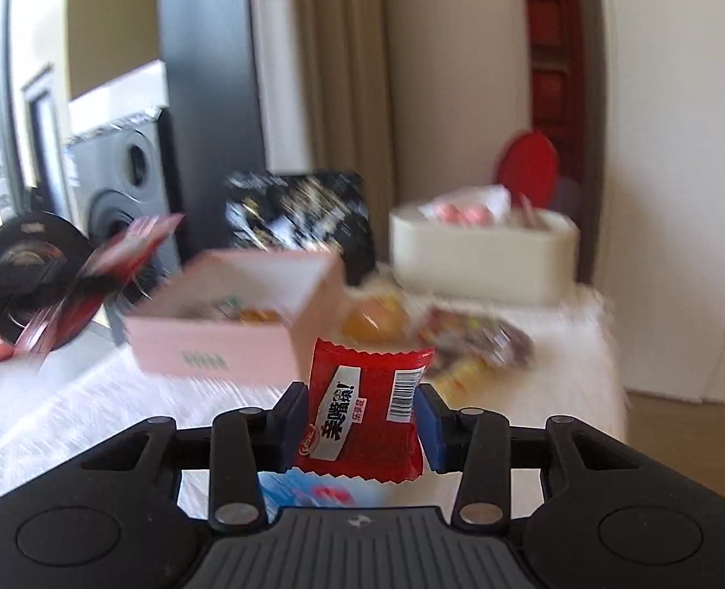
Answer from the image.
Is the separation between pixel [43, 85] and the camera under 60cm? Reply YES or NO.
NO

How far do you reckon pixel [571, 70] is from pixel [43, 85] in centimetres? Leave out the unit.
193

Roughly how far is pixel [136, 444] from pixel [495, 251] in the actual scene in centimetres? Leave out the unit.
46

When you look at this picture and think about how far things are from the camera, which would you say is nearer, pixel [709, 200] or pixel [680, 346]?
pixel [709, 200]

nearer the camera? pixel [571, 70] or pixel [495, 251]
pixel [495, 251]

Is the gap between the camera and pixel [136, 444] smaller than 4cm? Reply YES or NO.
NO

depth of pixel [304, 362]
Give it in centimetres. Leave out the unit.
38

